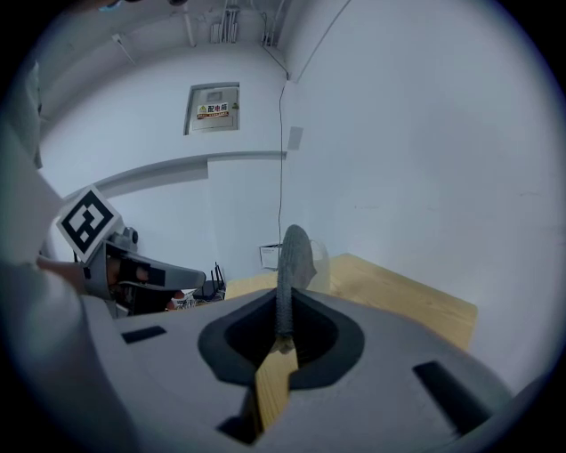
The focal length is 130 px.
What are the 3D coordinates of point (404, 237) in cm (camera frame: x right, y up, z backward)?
(42.4, -4.1, -37.5)

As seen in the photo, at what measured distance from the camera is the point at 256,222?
1.109 m

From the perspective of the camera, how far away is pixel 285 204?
3.793ft

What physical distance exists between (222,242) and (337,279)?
919 mm

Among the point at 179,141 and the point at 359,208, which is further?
the point at 179,141

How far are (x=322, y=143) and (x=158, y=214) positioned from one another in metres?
1.430

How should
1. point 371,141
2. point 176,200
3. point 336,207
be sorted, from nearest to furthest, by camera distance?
point 371,141, point 336,207, point 176,200

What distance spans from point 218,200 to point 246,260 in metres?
0.551

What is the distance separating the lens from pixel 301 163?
1.036m

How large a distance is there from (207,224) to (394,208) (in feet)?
4.136

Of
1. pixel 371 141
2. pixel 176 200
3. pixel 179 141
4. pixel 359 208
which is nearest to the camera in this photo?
pixel 371 141

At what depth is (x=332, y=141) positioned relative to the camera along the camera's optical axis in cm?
63.9

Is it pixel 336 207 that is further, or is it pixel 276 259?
pixel 276 259

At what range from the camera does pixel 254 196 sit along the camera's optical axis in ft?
3.527

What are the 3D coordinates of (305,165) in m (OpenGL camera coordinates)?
(0.176, 0.476, -0.975)

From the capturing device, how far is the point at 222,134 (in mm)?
882

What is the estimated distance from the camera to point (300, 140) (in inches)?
38.85

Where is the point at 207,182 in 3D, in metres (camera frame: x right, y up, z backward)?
(-0.651, 0.381, -1.039)

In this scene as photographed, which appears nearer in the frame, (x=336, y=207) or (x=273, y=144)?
(x=336, y=207)

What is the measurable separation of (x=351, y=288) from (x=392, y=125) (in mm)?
580

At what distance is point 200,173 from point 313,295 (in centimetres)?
128.3

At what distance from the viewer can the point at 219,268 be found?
41.62 inches

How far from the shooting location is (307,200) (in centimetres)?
105.4
